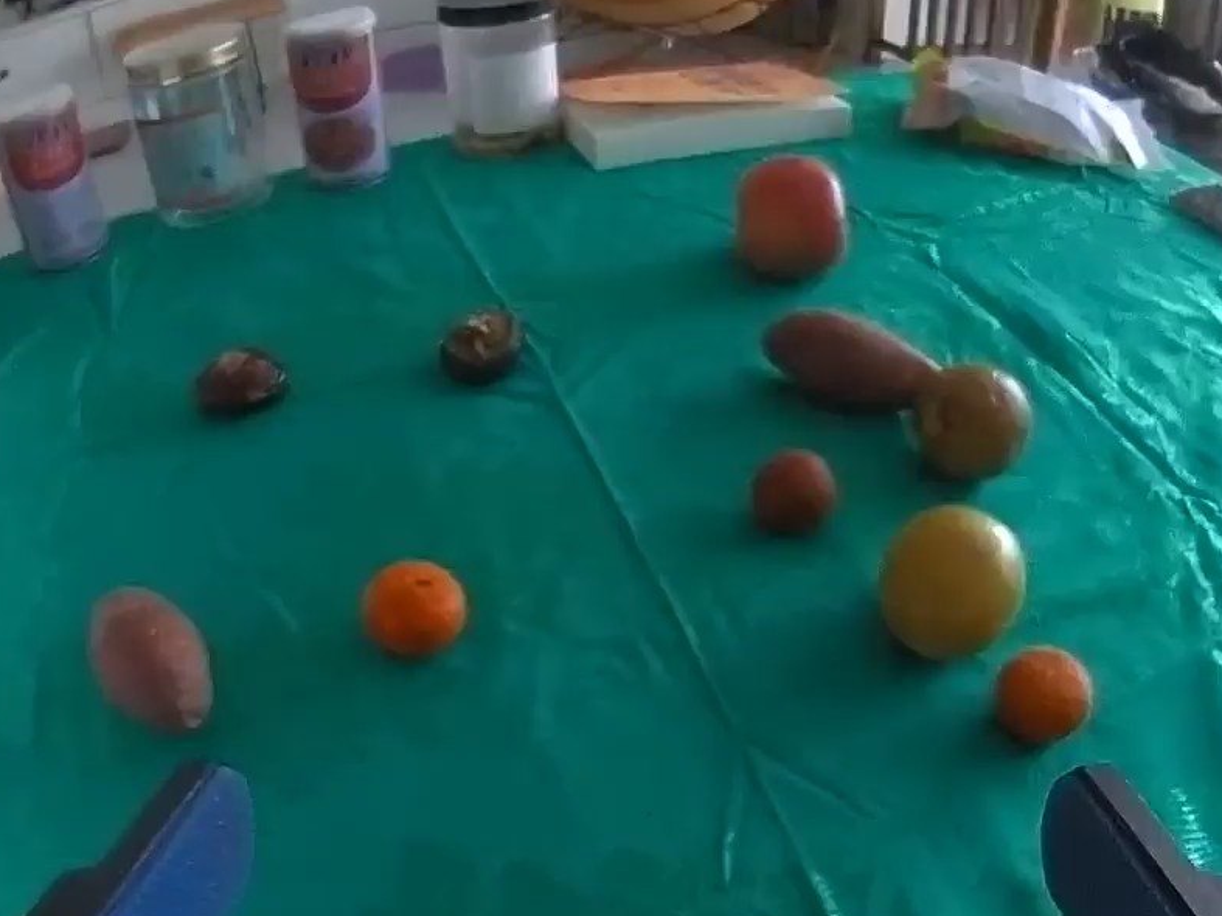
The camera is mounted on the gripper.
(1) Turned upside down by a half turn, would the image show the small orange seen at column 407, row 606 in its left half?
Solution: No
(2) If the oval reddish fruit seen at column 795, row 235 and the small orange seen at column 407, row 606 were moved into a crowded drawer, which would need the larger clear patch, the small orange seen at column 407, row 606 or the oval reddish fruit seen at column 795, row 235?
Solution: The oval reddish fruit
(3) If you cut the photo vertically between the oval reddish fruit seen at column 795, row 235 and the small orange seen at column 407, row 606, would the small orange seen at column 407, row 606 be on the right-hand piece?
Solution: No
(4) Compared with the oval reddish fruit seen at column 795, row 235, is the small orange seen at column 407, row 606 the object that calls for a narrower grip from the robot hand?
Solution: Yes
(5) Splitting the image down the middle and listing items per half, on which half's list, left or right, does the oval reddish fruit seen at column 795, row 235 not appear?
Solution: Left
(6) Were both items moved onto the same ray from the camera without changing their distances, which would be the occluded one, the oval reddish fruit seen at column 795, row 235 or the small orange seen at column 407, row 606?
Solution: The oval reddish fruit
